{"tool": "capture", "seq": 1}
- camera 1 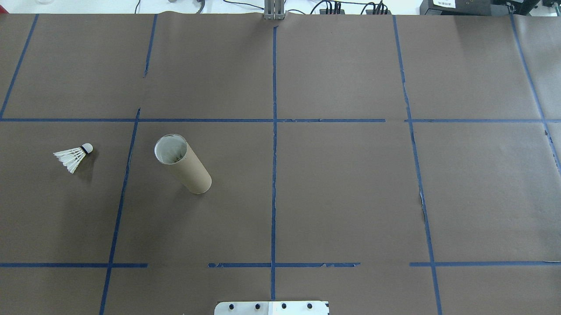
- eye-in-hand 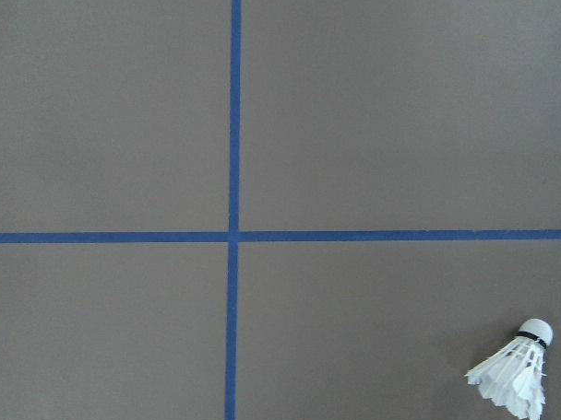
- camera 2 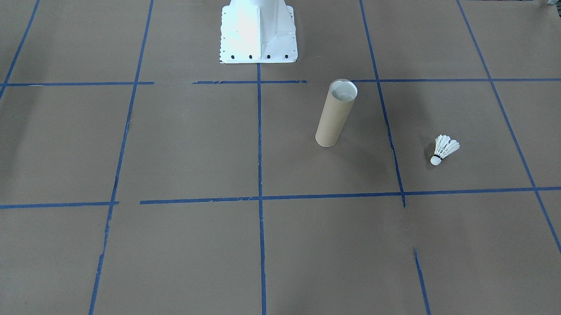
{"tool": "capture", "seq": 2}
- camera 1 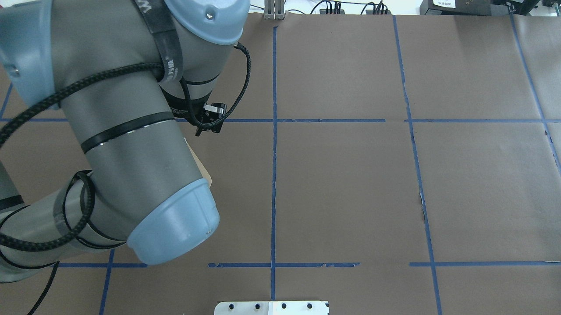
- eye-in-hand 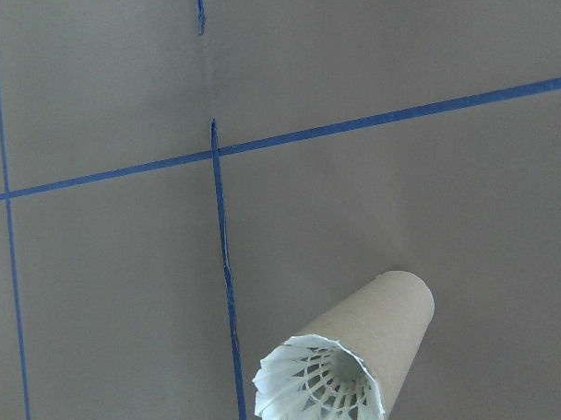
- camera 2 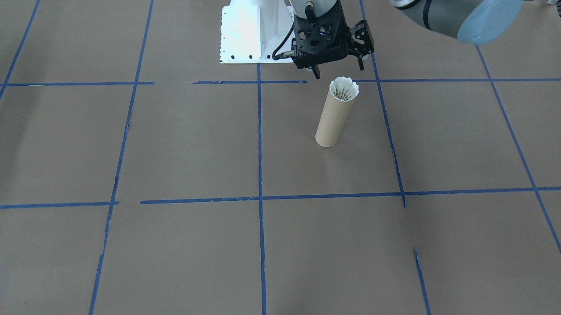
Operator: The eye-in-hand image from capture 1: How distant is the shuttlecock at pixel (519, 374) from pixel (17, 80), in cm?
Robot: 54.7
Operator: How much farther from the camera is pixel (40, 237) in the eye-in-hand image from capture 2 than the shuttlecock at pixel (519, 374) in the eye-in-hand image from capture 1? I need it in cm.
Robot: 27.9
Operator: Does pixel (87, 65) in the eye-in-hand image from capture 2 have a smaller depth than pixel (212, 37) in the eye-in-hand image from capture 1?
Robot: no
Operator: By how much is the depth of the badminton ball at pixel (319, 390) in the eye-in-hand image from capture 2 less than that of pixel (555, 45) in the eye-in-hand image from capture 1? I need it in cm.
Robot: 16.9
